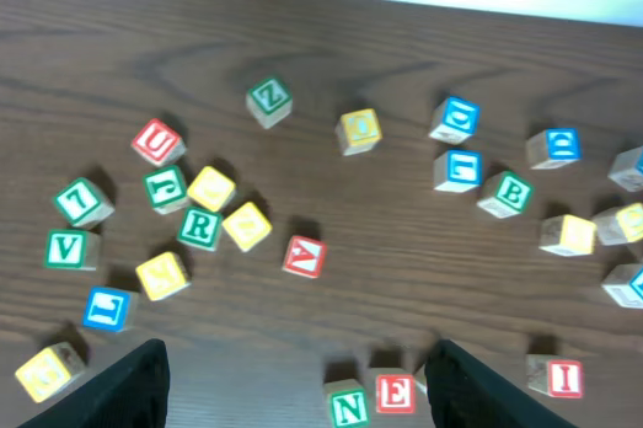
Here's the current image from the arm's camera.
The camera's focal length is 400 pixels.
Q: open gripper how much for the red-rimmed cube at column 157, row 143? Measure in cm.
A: About 3.7 cm
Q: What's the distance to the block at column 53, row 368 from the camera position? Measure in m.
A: About 0.301 m
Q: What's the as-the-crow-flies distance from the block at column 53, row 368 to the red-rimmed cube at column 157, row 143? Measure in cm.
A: About 19.4 cm
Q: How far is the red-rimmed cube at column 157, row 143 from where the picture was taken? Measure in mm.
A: About 336 mm
